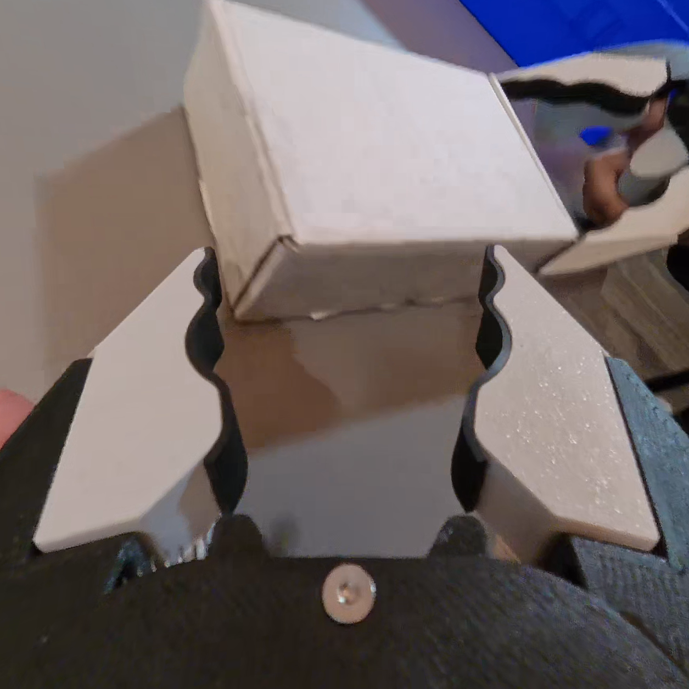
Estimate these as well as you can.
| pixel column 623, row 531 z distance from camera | 6cm |
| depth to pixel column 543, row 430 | 8cm |
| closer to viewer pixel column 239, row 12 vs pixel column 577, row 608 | Pixel column 577, row 608 |
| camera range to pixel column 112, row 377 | 9cm |
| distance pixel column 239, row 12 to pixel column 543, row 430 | 17cm |
